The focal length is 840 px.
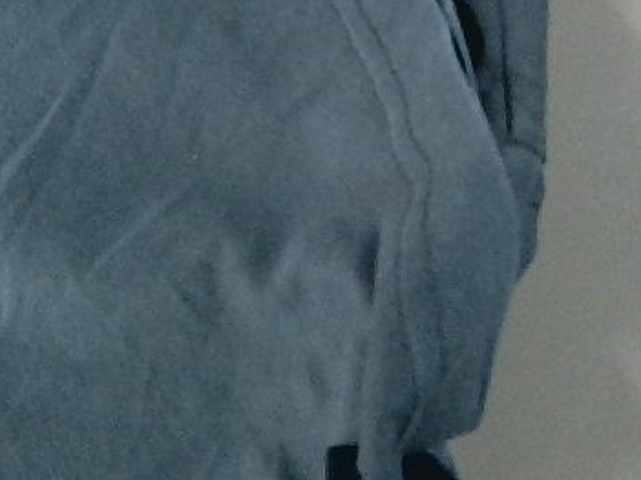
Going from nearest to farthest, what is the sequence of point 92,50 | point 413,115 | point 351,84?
point 413,115 → point 351,84 → point 92,50

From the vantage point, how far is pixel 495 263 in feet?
0.518

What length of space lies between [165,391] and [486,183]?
0.104 metres

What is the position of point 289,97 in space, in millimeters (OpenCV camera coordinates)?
(-8, -35, 208)

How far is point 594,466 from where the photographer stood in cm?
19.9

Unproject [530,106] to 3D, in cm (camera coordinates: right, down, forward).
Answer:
(4.7, -3.0, 18.5)

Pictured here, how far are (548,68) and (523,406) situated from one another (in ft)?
0.269

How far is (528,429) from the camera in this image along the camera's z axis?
204mm

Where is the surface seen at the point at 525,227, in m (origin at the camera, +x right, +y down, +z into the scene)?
(0.045, -0.003, 0.187)

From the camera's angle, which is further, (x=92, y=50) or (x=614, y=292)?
(x=92, y=50)

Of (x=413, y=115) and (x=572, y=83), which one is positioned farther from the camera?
(x=572, y=83)

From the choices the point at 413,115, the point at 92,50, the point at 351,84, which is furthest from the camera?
the point at 92,50

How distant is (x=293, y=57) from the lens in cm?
20.8

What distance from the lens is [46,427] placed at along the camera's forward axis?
8.94 inches

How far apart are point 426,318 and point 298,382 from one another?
60mm

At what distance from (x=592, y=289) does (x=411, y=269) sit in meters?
0.067

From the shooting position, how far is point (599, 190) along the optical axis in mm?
201

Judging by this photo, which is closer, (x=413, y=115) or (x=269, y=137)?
(x=413, y=115)

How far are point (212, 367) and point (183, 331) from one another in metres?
0.012

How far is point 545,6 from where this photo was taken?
187 millimetres

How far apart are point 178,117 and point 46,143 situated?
0.039 m

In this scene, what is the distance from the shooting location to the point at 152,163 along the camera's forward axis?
0.724 ft

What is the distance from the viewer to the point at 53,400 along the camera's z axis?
226 mm
